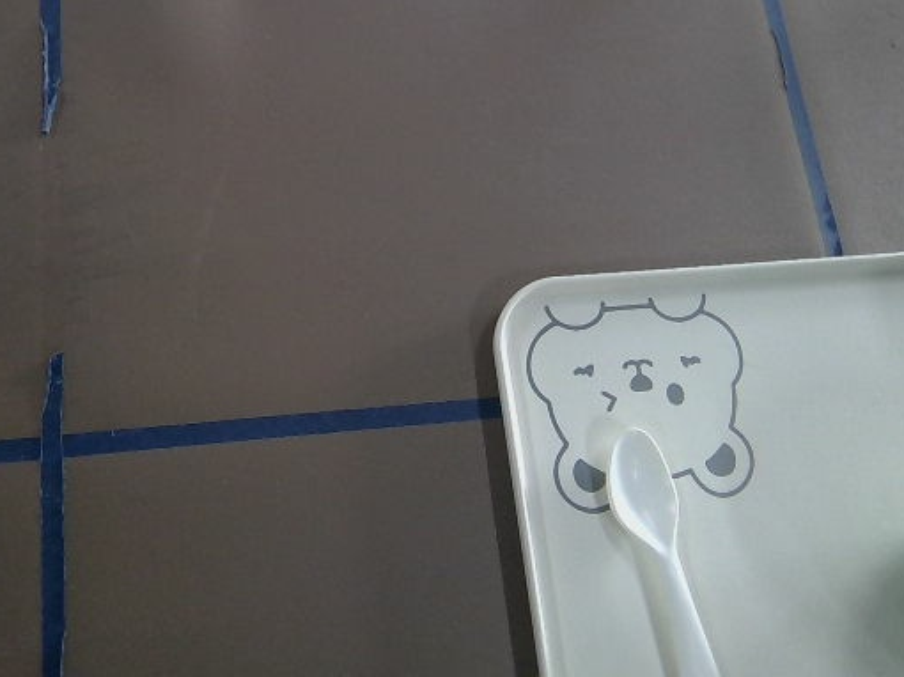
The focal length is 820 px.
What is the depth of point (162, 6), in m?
0.417
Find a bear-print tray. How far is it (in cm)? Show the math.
Location: (766, 374)
Opposite edges: (704, 268), (704, 622)
Size in the image = 622 - 268 = 354 px
Real size ≈ 16.8 cm
Depth = focal length · real size / size in the image = 820 · 16.8 / 354 = 38.9 cm
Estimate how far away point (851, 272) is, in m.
0.432
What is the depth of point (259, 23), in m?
0.423
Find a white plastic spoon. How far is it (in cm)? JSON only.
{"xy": [640, 486], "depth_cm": 38.0}
